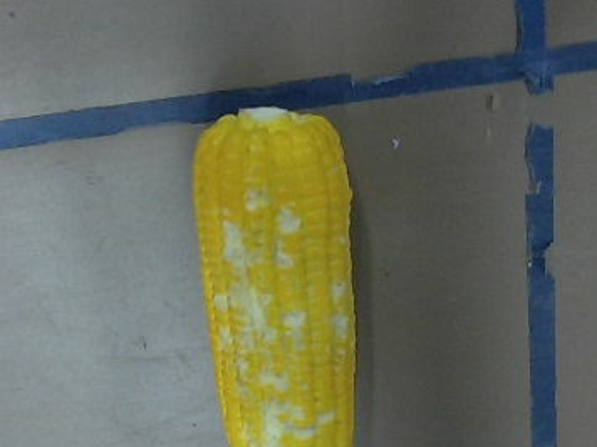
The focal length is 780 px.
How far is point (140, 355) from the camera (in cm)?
30.0
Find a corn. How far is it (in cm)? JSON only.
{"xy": [272, 193], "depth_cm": 22.8}
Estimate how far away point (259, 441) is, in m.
0.26
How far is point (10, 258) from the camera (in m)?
0.29
